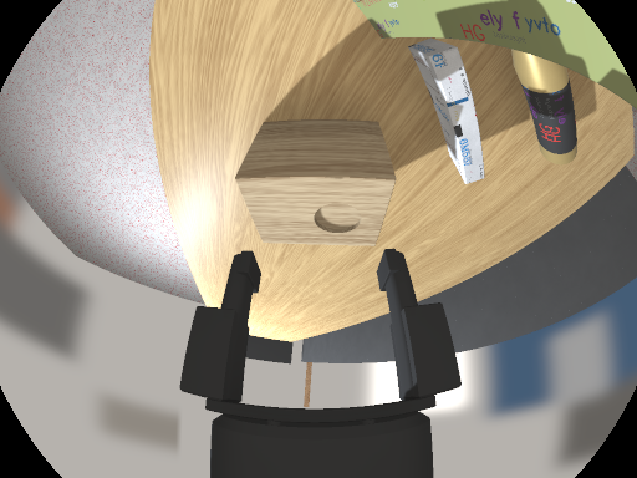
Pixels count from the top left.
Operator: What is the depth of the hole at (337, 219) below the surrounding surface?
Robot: 0.004 m
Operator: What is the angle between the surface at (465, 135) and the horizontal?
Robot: 0°
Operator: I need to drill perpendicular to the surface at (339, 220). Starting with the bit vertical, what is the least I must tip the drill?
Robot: 0°
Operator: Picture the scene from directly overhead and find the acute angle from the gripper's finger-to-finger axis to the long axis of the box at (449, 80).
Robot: 55°
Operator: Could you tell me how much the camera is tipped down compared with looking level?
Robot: 33°
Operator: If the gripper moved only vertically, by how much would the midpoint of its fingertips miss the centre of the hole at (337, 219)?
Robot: 0.011 m
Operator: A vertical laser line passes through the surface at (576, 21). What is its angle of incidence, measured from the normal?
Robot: 74°
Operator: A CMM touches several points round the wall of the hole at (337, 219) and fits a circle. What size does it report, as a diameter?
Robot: 0.033 m
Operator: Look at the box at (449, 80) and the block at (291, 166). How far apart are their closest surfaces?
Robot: 0.048 m
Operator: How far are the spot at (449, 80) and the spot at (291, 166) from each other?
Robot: 0.107 m
